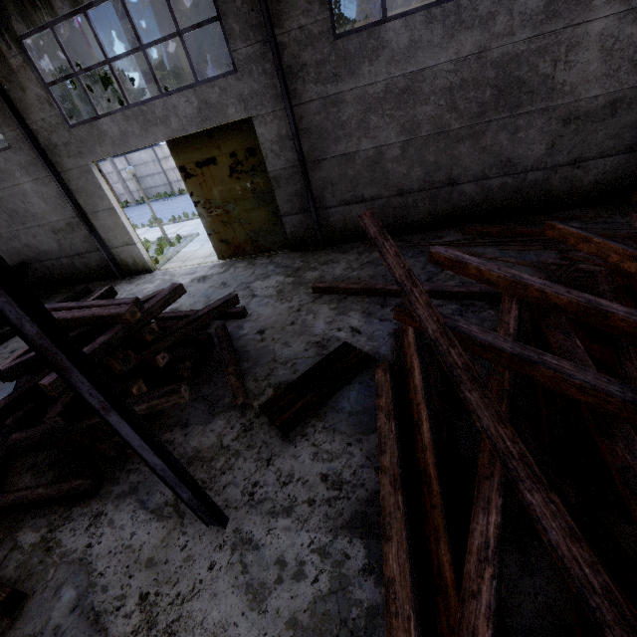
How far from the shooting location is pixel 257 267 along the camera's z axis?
10.1 meters

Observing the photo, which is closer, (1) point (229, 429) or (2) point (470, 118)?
(1) point (229, 429)

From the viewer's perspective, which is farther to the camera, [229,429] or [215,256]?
[215,256]

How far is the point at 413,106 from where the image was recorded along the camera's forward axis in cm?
759

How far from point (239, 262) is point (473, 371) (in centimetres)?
912

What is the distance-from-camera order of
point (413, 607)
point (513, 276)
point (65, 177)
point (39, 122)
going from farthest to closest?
point (65, 177), point (39, 122), point (513, 276), point (413, 607)

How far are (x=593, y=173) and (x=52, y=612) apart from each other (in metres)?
12.6

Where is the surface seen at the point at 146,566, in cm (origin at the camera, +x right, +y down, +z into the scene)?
(-200, 289, 371)

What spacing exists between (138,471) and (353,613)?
361cm

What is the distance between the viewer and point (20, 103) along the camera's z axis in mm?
9133

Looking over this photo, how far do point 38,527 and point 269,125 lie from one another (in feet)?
30.4

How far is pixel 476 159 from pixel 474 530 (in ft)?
27.2

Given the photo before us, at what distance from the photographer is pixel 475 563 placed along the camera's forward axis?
8.11 ft

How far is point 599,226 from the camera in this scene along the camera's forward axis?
290 inches

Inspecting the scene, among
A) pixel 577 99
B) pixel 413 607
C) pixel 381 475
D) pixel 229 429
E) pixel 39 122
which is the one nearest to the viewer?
pixel 413 607

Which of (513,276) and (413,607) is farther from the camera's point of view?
(513,276)

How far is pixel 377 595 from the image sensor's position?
9.93 ft

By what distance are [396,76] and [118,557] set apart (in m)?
10.1

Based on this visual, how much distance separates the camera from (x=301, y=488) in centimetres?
404

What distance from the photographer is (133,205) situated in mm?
27656

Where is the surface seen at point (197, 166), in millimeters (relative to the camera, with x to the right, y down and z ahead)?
(-3628, -4553, 9555)

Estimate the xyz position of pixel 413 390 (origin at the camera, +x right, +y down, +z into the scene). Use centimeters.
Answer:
(130, 99, 436)

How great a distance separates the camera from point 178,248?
13766mm
